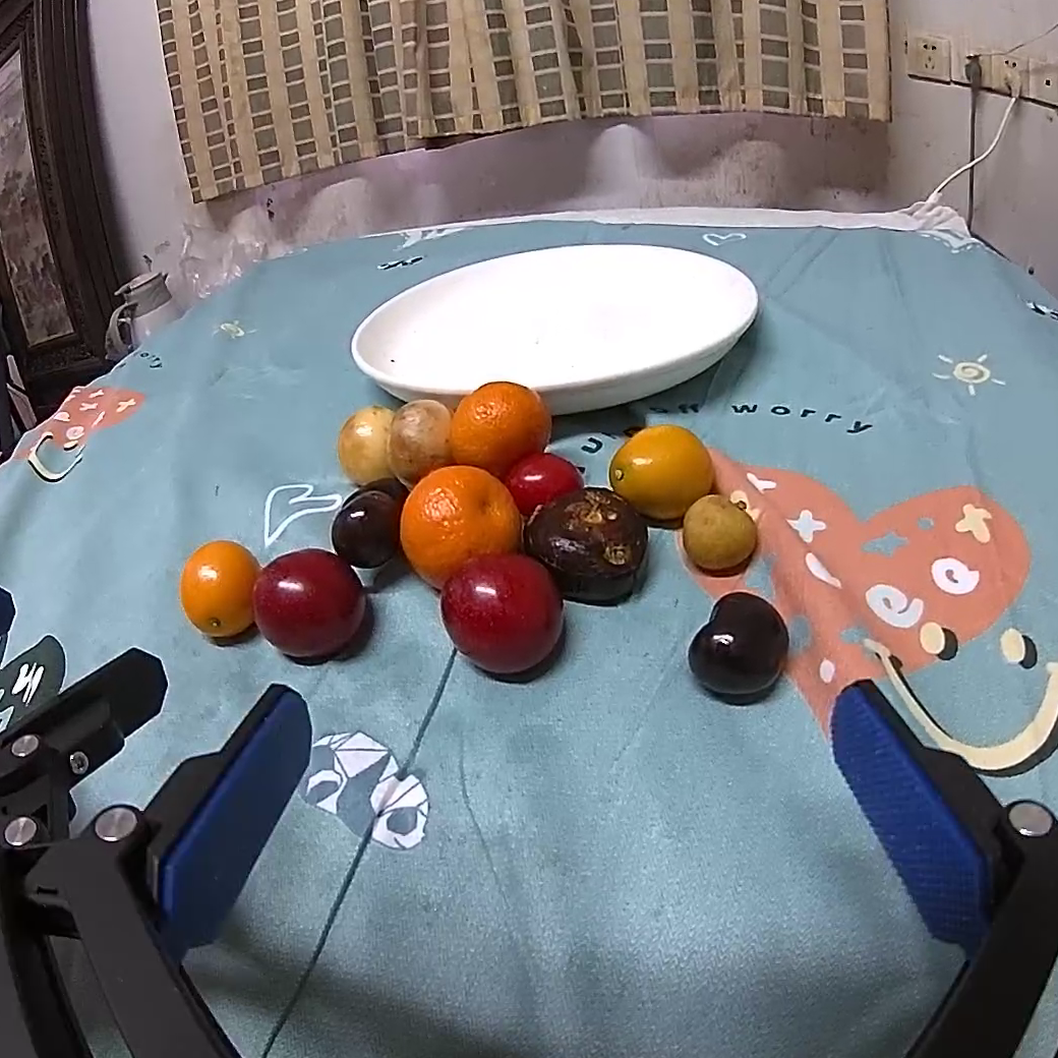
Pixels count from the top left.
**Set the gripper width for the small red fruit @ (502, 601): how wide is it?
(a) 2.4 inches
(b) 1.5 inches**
b

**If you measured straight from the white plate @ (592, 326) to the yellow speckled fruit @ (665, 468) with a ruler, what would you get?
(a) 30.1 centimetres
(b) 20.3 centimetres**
b

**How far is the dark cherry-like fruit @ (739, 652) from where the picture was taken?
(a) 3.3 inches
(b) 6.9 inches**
b

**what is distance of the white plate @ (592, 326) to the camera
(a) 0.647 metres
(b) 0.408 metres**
b

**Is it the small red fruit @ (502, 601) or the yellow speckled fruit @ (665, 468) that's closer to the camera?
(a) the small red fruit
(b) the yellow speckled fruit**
a

